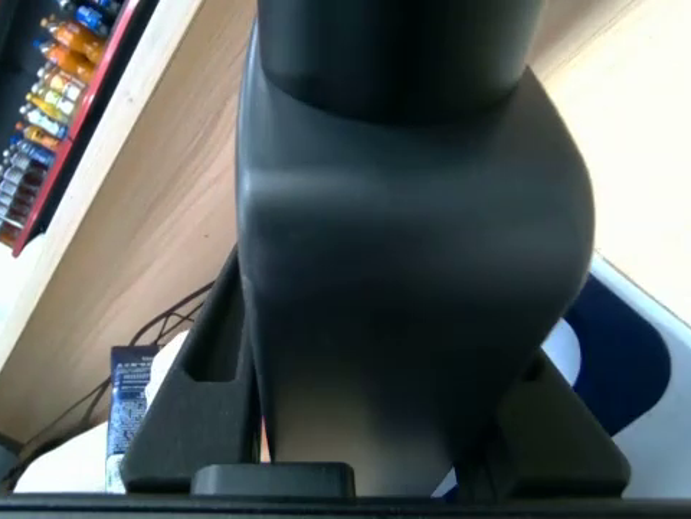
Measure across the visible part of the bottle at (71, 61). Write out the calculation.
True span ~ 22.8 cm
Edges: (35, 41), (92, 74)
Span in pixels = sqrt((92 - 35)**2 + (74 - 41)**2) = 66 px
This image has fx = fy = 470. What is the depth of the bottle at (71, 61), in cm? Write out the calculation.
Distance = focal length * true span / span in pixels = 470 * 22.8 / 66 = 162.4 cm
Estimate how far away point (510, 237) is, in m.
0.048
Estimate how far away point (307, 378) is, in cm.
6.5
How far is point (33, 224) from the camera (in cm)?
214.1
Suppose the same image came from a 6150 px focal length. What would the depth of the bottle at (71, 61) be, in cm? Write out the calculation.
Distance = focal length * true span / span in pixels = 6150 * 22.8 / 66 = 2124.5 cm
